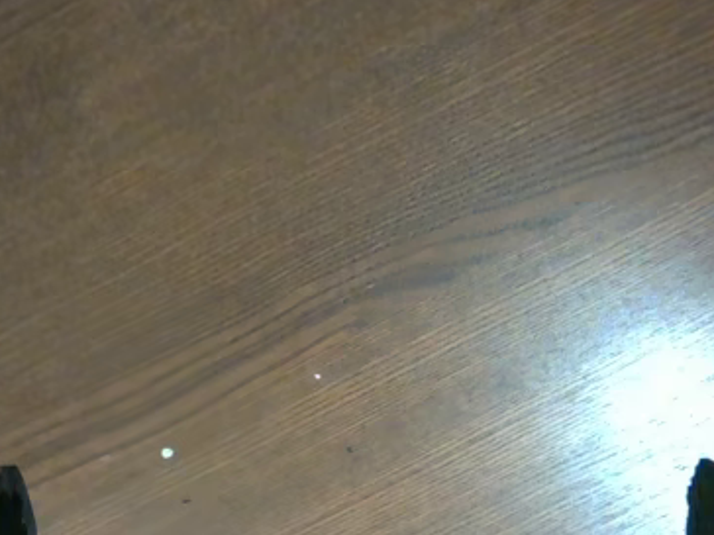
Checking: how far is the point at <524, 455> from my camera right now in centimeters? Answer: 29.2 cm
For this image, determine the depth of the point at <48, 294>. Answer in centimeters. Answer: 26.2 cm
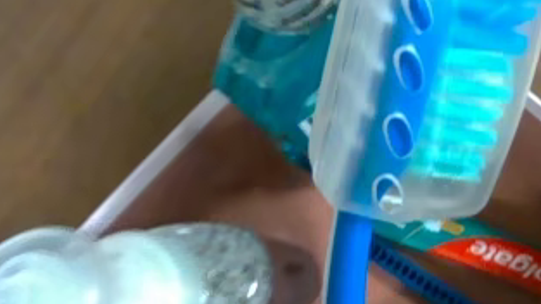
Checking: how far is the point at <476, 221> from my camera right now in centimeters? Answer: 26.2 cm
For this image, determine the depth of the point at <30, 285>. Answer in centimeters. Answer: 14.9 cm
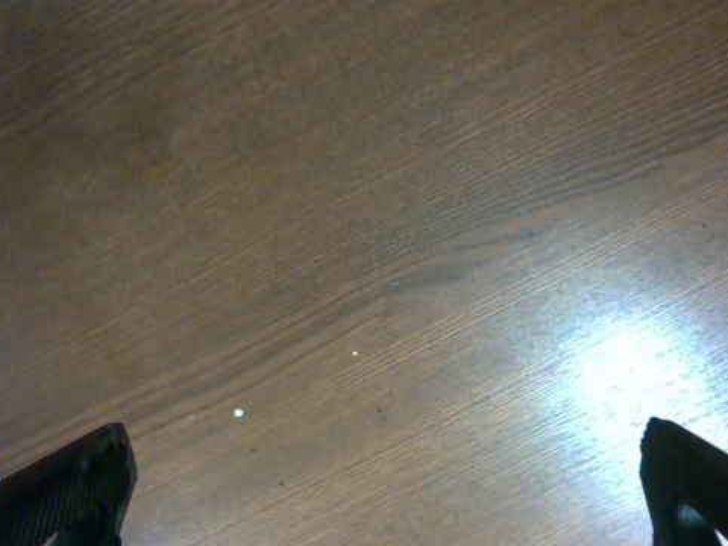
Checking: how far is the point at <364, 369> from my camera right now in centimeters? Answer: 28.0 cm
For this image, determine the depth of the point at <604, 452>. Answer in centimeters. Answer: 29.5 cm
